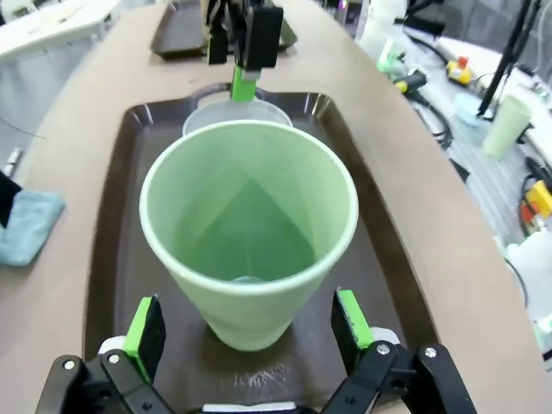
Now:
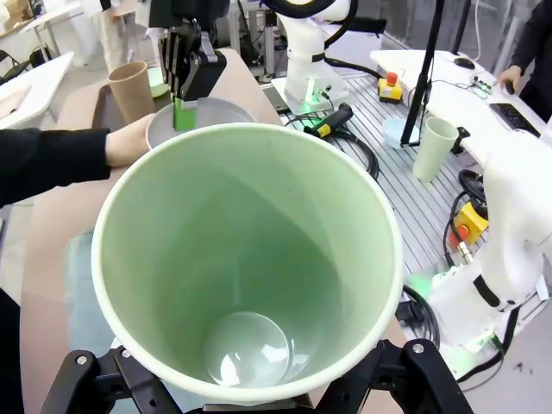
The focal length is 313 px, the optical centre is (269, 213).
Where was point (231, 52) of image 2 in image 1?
[309, 0]
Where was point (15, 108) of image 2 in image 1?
[65, 18]
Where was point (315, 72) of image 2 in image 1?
[393, 35]
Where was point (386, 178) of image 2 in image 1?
[459, 145]
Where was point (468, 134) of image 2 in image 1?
[532, 127]
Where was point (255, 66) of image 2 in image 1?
hidden
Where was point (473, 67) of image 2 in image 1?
[531, 75]
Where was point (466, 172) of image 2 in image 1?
[531, 159]
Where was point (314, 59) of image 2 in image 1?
[395, 22]
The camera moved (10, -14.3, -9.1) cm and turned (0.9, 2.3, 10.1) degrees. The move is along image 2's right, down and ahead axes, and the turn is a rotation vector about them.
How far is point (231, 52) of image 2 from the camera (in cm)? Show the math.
In image 1: (309, 0)
Lens distortion: too large to triangulate
Depth ≈ 94.5 cm
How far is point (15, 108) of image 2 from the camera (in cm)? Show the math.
In image 1: (65, 18)
Lens distortion: too large to triangulate
Depth ≈ 86.7 cm
